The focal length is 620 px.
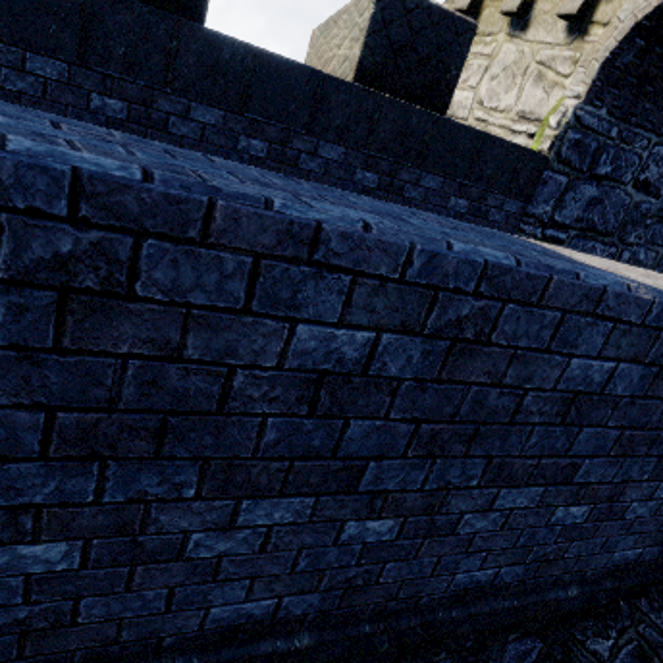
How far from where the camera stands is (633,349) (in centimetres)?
398

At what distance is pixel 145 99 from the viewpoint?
217 inches

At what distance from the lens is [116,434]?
2.50 metres

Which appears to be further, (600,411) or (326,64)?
(326,64)

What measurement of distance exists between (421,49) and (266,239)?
5.56 meters

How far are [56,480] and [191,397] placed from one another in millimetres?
658

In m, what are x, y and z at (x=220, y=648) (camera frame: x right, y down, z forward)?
(-0.65, 1.86, 3.34)

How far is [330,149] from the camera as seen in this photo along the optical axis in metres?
6.50

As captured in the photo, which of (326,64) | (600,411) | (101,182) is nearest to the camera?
(101,182)

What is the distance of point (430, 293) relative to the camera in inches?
118

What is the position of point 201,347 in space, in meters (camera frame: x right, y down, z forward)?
(-0.54, 0.08, 2.53)

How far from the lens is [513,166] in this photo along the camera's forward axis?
7697 mm

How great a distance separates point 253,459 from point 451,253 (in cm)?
134

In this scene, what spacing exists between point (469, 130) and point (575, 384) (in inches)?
163

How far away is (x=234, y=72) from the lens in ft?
19.0

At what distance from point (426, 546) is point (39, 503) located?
2446 millimetres

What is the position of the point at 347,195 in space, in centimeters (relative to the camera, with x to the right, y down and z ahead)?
(8, -69, 347)

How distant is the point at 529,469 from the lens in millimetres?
4044

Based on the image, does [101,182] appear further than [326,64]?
No

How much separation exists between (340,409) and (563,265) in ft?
5.09

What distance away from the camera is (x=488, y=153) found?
7448 millimetres

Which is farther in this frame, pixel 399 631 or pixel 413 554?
pixel 399 631

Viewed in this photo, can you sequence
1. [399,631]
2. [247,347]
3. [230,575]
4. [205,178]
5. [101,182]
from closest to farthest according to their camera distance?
[101,182]
[205,178]
[247,347]
[230,575]
[399,631]
